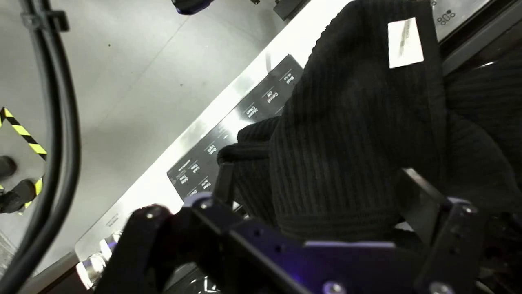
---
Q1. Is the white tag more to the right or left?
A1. Right

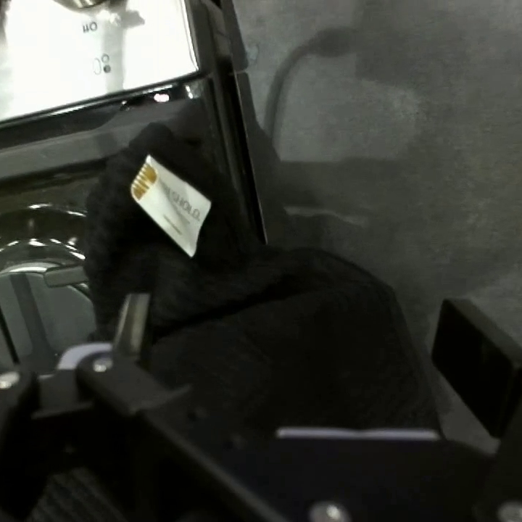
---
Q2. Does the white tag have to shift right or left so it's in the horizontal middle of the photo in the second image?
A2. Right

